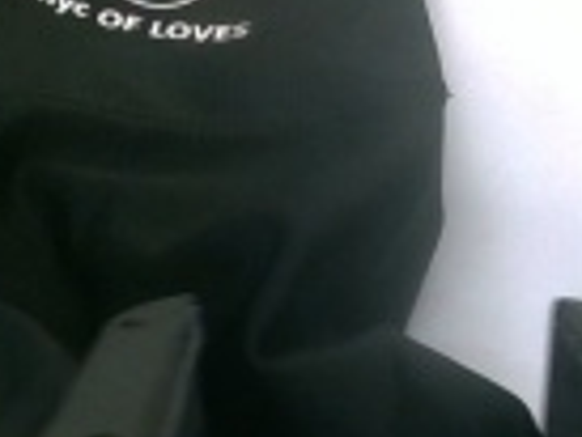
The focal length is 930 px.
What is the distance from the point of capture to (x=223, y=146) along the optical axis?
0.170 meters

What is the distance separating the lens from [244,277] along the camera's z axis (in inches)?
5.84

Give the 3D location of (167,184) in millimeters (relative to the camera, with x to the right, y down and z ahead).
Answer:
(-22, -6, 164)

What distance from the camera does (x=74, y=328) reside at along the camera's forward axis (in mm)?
145

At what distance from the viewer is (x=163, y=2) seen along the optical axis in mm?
192

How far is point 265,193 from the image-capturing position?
16.3 cm

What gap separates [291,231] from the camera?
0.155 m

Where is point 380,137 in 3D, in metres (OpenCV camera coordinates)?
(0.016, -0.015, 0.173)

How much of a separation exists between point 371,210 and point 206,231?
29 mm

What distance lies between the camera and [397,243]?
0.524 ft

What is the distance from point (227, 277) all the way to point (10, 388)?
38mm

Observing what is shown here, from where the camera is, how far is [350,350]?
0.138m

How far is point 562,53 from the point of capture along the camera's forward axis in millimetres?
210

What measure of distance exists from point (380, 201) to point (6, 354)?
0.068m

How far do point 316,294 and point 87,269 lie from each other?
0.126 feet

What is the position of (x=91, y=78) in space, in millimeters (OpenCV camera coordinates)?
(-38, -26, 178)
